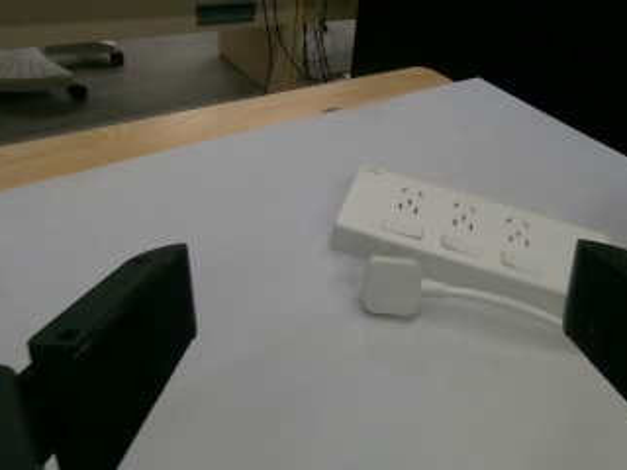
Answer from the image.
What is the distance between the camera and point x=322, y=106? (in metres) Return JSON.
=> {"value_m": 0.535}
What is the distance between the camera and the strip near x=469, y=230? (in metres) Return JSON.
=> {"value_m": 0.319}
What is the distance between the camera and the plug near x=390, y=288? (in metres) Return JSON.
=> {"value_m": 0.270}
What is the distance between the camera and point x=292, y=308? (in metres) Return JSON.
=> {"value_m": 0.279}
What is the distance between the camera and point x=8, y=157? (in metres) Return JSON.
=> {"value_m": 0.388}
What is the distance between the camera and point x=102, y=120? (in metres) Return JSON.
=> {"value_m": 1.540}
